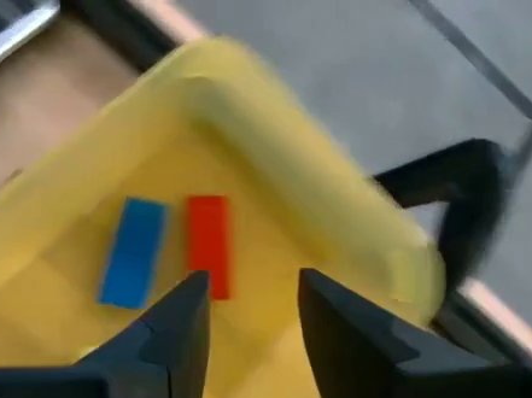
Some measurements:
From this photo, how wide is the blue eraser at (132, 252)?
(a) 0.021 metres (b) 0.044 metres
a
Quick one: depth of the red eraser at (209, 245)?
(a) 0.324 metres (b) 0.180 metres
b
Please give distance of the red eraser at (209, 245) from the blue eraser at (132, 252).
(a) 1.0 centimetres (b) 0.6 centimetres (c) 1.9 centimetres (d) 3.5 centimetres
d
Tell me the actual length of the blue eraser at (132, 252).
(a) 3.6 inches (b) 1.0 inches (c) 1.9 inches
c
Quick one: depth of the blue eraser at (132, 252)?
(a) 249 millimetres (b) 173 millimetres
b
